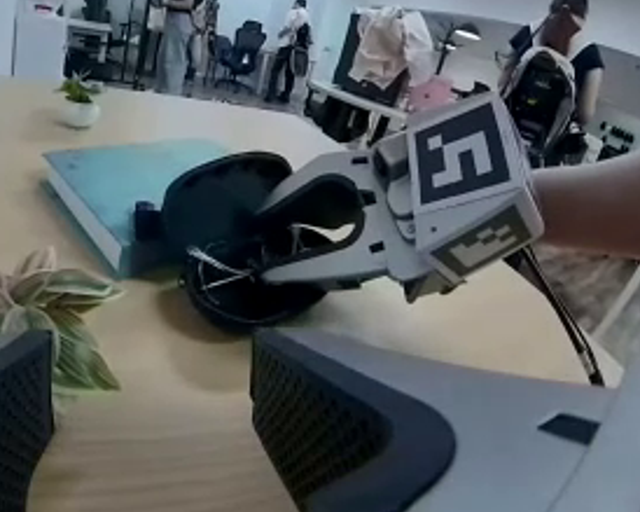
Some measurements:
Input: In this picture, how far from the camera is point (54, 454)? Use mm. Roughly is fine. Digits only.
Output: 136
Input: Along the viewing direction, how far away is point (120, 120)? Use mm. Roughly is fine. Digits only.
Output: 493
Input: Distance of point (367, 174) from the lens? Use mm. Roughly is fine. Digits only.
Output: 277
